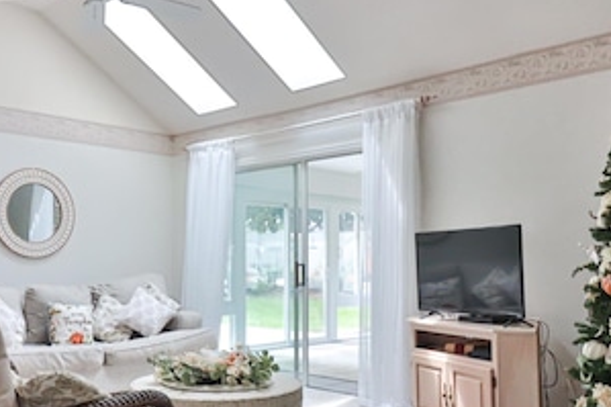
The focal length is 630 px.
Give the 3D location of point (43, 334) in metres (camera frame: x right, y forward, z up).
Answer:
(-2.20, 5.00, -1.10)

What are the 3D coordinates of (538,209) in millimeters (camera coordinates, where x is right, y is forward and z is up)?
(1581, 4679, -64)

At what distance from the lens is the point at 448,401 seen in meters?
4.28

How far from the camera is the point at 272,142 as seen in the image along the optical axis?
628cm

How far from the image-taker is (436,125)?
523cm

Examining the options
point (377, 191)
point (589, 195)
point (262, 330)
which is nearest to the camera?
point (589, 195)

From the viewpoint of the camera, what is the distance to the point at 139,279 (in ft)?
19.8

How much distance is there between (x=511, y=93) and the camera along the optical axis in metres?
4.87

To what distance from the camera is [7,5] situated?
18.6 ft

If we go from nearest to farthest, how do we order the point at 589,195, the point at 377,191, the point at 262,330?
the point at 589,195 < the point at 377,191 < the point at 262,330

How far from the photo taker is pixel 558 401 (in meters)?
4.48

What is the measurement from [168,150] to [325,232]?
2108 millimetres

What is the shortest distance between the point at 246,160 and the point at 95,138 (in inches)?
61.4

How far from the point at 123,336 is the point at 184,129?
261cm

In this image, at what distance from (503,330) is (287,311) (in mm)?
2645

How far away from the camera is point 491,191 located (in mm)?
4893

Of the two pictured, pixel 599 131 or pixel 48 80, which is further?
pixel 48 80

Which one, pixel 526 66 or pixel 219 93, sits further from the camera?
pixel 219 93

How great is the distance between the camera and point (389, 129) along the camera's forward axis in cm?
529

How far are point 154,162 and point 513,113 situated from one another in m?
3.76

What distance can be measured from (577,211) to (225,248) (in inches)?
126

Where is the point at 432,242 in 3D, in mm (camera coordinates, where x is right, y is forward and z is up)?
(893, 4770, -299)
